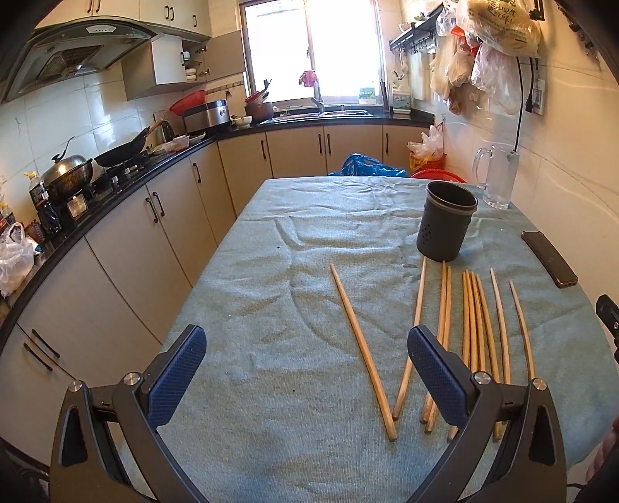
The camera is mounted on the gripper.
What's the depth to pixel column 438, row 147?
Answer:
1.054 meters
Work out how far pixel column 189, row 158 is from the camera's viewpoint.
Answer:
1.130 meters
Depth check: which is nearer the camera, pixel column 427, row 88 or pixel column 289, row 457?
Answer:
pixel column 289, row 457
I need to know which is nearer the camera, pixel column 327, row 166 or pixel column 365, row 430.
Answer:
pixel column 365, row 430
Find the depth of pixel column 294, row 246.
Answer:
0.386 meters
